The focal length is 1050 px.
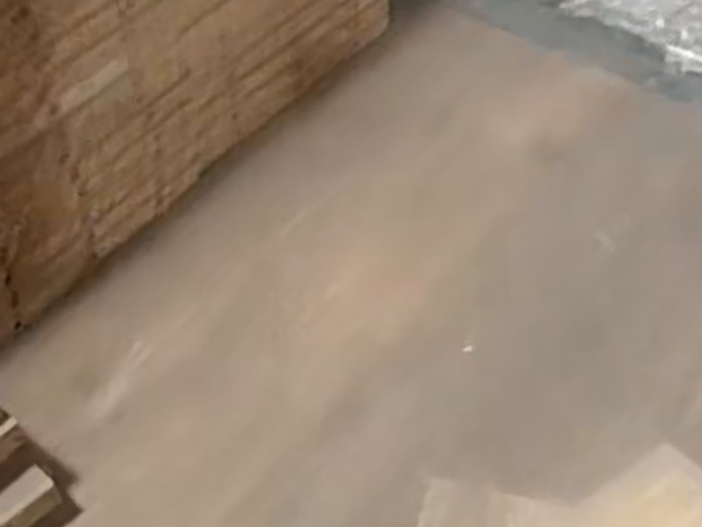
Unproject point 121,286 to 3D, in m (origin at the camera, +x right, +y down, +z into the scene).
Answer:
(-0.143, 0.014, 0.644)

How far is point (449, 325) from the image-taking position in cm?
60.1

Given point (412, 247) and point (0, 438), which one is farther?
point (412, 247)

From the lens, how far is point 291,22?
0.73 meters

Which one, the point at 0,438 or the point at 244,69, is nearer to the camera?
the point at 0,438

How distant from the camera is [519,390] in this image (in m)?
0.56

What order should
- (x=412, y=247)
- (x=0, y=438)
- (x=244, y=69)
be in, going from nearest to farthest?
(x=0, y=438), (x=412, y=247), (x=244, y=69)

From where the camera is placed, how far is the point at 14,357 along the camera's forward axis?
596 mm

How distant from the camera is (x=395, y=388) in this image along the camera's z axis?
568 millimetres

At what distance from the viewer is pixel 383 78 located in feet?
2.55

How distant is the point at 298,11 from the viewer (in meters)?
0.73

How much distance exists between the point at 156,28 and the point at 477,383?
271 millimetres

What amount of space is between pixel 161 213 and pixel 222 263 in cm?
6.2

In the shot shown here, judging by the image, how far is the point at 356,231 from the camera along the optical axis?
25.99 inches

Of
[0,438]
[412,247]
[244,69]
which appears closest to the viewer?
[0,438]

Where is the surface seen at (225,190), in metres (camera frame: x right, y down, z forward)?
(-0.085, -0.048, 0.706)

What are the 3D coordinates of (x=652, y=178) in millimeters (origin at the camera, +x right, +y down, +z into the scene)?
(187, -52, 687)

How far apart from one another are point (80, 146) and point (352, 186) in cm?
18.2

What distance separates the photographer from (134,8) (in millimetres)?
588

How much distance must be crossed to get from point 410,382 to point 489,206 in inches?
5.67

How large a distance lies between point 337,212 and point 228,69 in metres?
0.12

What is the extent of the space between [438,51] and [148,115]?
24.9 centimetres
